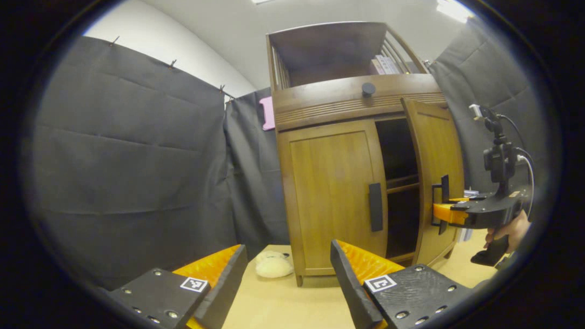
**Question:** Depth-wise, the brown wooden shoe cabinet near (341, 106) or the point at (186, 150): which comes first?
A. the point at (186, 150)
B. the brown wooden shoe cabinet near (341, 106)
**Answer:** B

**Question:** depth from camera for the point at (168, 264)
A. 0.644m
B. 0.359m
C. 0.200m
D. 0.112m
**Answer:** A

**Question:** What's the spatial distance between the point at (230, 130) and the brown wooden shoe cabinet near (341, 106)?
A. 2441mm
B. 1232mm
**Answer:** B

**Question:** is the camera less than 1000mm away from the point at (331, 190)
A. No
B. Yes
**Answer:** B

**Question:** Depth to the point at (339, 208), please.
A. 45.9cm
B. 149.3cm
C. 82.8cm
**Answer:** A

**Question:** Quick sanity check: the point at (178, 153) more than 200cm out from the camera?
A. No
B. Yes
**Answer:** A

